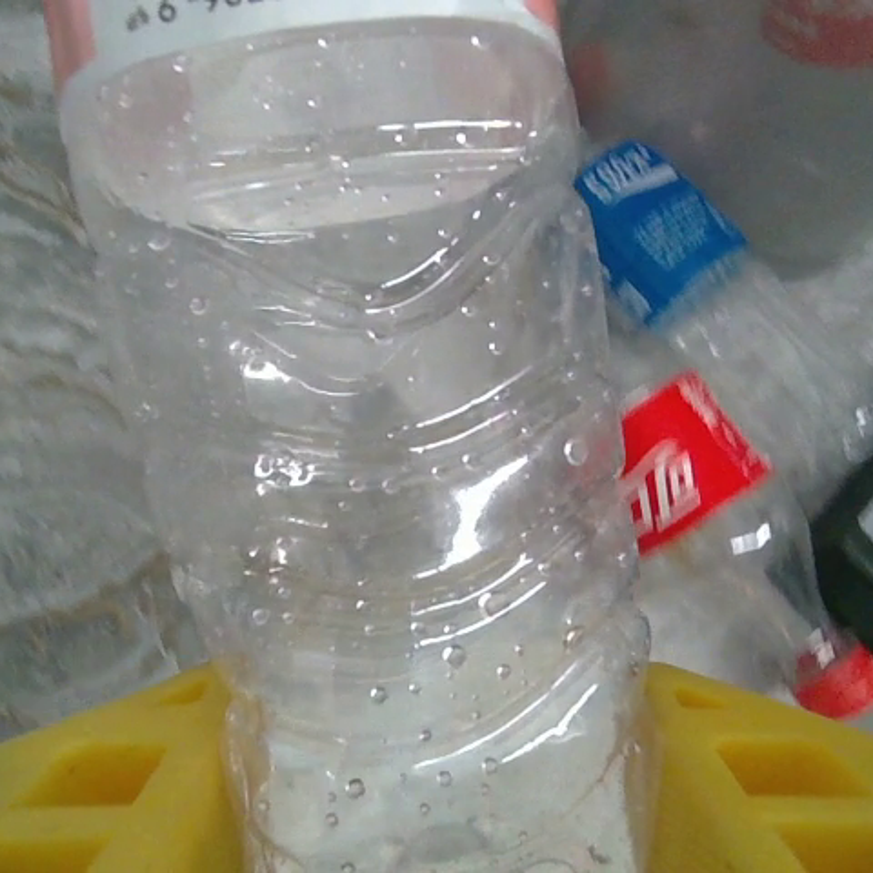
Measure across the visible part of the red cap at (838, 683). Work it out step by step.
Actual size ≈ 1.9 cm
Edge pixels: (827, 666), (861, 715)
Apparent size = √((861 − 827)² + (715 − 666)²) = 60 px
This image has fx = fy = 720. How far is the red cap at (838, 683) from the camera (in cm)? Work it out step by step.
Distance from the camera = focal length × actual size ÷ apparent size = 720 × 1.9 ÷ 60 = 22.8 cm
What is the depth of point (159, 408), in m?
0.076
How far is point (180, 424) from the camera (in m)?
0.075
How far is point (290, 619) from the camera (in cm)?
7.0
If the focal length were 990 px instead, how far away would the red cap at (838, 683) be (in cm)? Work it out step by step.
Distance from the camera = focal length × actual size ÷ apparent size = 990 × 1.9 ÷ 60 = 31.4 cm
